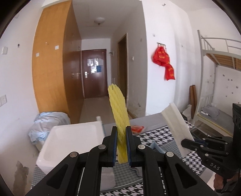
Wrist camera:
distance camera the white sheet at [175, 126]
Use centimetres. 16.5 cm
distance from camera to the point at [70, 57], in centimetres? 148.6 cm
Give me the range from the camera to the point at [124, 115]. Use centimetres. 12.1 cm
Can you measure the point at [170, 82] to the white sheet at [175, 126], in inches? 66.2 in
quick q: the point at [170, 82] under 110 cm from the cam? No
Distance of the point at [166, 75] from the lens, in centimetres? 142.2 cm
